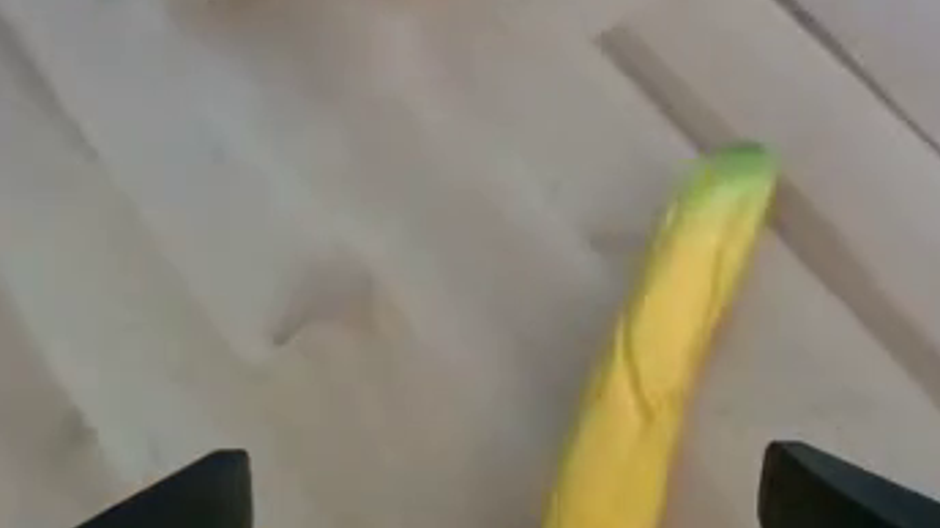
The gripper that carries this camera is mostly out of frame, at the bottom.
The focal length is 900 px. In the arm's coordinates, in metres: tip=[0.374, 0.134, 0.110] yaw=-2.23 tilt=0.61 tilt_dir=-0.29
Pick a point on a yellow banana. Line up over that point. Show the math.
Yellow banana: pixel (638, 515)
Spot straight below the gripper: (594, 513)
Gap right in the image ≈ 0.009 m
Gap up in the image ≈ 0.000 m
Image right, in the arm's axes = (cos(yaw), sin(yaw)) = (cos(-2.23), sin(-2.23)) = (-0.612, -0.790)
Image up, in the arm's axes = (-sin(yaw), cos(yaw)) = (0.790, -0.612)
Move = gap right * image right + gap up * image up = 0.009 * (-0.612, -0.790) + 0.000 * (0.790, -0.612) = (-0.006, -0.007) m
Goal = tip + move = (0.374, 0.134) + (-0.006, -0.007) = (0.368, 0.127) m
Length of the move = sqrt((-0.006)^2 + (-0.007)^2) = 0.009 m
Lined up to begin with (within 0.02 m)? 0.009 < 0.02, so yes
